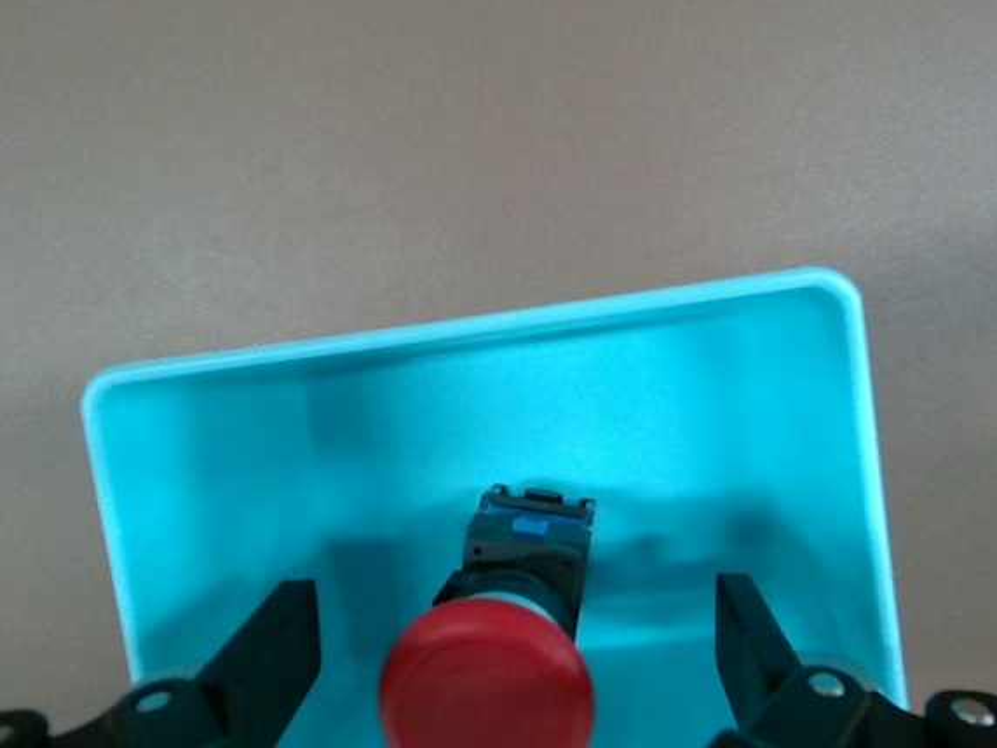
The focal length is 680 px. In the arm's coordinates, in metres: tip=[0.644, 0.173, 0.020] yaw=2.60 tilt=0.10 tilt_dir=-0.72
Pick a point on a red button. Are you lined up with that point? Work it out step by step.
Red button: pixel (487, 680)
Where the gripper would land: (520, 592)
Error right in the image: about 0.002 m
Error up in the image: about 0.007 m, after correcting for the viewing angle (in raw pixels, the point is below the landing spot)
Image right, in the arm's axes = (cos(yaw), sin(yaw)) = (cos(2.60), sin(2.60)) = (-0.857, 0.516)
Image up, in the arm's axes = (-sin(yaw), cos(yaw)) = (-0.516, -0.857)
Move = error right * image right + error up * image up = 0.002 * (-0.857, 0.516) + 0.007 * (-0.516, -0.857) = (-0.005, -0.005) m
Goal = tip + move = (0.644, 0.173) + (-0.005, -0.005) = (0.639, 0.168) m
Distance to move = sqrt((-0.005)^2 + (-0.005)^2) = 0.007 m
Lined up (within 0.02 m)? 0.007 < 0.02, so yes
